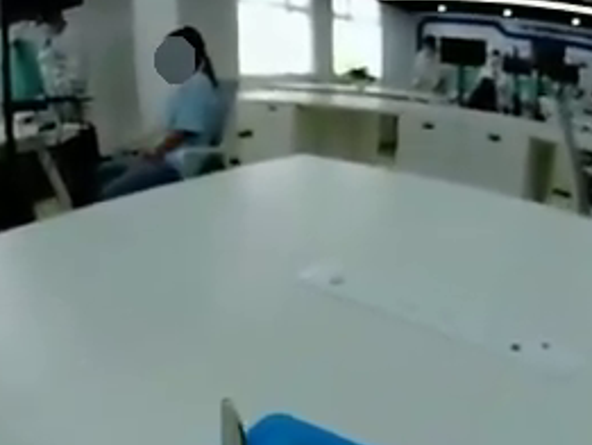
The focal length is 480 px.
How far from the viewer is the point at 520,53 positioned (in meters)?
4.759

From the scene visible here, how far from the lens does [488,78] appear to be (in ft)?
16.238

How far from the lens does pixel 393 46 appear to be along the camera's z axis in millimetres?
5747

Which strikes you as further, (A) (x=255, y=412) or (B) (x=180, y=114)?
(B) (x=180, y=114)

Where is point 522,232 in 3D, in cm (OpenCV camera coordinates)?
(35.5, 0.8, 69.0)

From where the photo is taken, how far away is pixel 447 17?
17.888 ft

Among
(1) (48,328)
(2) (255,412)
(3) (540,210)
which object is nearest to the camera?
(2) (255,412)

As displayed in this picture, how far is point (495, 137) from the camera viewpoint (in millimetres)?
2370

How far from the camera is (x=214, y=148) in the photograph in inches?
87.17

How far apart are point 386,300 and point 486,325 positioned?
0.104 m

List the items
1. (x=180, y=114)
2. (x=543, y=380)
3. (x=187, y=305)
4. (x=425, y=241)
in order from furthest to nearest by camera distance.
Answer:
(x=180, y=114) → (x=425, y=241) → (x=187, y=305) → (x=543, y=380)

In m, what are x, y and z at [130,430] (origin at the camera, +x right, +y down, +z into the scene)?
(-0.107, 0.136, 0.280)

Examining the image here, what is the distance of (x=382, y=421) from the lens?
303mm

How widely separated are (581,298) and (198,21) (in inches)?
152.45

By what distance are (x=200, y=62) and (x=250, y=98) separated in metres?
1.218

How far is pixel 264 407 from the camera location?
1.025ft

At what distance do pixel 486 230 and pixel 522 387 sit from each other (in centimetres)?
38.4

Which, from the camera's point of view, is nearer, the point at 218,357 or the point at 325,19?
the point at 218,357

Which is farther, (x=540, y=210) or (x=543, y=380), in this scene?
(x=540, y=210)

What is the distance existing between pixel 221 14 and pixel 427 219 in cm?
376.5

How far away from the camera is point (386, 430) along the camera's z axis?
11.59 inches

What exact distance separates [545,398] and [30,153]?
2158 millimetres

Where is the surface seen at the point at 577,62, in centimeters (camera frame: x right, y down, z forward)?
(304.7, -175.5, 430.5)
